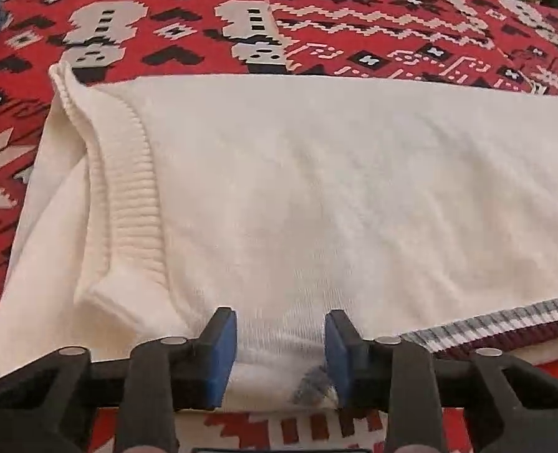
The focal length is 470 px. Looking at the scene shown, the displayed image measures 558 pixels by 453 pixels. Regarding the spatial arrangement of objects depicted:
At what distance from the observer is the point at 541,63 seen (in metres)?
0.398

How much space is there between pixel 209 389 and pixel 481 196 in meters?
0.190

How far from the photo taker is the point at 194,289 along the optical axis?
17.5 centimetres

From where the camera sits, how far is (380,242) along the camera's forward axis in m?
0.205

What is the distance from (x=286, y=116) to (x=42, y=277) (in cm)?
15.1

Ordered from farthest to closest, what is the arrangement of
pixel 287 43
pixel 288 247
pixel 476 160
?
1. pixel 287 43
2. pixel 476 160
3. pixel 288 247

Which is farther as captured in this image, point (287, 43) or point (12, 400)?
point (287, 43)

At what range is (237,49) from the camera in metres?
0.329

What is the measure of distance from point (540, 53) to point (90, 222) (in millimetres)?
464

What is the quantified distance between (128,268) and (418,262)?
0.125m

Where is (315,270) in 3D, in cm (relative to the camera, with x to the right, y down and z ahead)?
(1.5, 1.8, 19.0)

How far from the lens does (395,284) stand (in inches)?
7.58

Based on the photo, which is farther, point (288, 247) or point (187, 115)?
point (187, 115)

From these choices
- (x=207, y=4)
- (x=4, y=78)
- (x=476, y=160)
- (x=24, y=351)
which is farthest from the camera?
(x=207, y=4)

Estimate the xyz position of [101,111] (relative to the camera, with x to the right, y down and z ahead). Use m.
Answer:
(-0.095, -0.061, 0.230)

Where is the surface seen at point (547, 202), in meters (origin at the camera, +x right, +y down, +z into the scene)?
(0.152, -0.013, 0.232)

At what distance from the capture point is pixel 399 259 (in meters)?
0.201

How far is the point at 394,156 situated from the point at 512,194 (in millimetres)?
71

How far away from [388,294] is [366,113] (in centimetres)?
11.9

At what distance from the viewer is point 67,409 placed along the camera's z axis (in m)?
0.072

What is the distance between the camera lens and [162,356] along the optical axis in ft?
0.307

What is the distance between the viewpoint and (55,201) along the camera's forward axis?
193 mm

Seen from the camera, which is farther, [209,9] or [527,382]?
[209,9]
